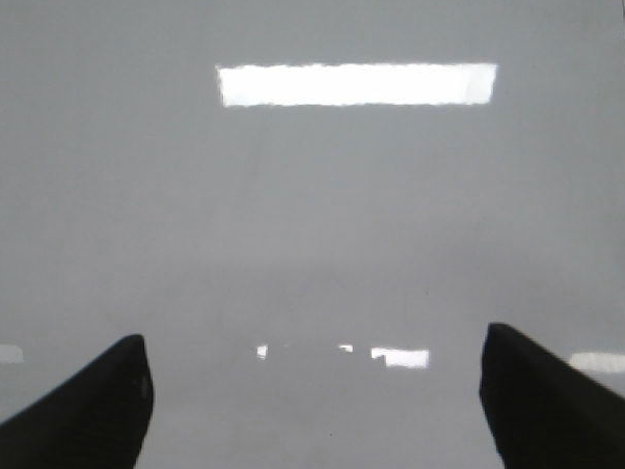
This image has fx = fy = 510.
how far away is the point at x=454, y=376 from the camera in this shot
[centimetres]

About 34.3 cm.

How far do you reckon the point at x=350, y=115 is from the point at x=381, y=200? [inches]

About 2.5 in.

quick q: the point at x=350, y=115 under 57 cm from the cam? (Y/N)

Y.

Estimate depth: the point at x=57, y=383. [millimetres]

About 344 mm.

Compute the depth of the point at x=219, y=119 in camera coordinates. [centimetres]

About 36.0 cm.

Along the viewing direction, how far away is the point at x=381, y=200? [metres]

About 0.354 m.

